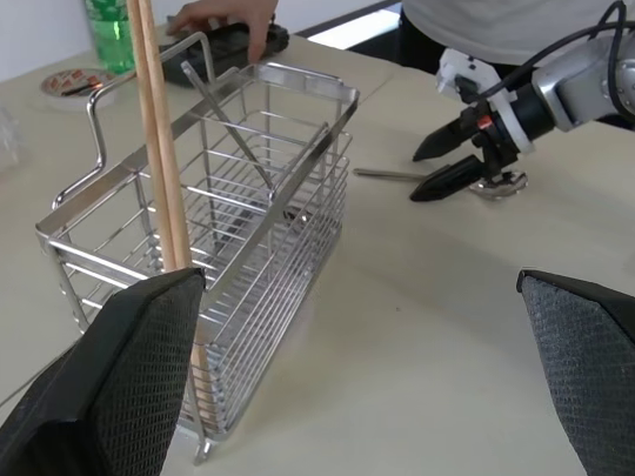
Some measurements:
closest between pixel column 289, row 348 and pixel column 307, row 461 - Pixel column 307, row 461.
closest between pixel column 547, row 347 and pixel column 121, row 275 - Pixel column 547, row 347.
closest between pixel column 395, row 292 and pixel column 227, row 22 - Pixel column 395, row 292.
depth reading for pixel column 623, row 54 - 33 cm.
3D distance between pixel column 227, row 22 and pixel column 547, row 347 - 68 cm.
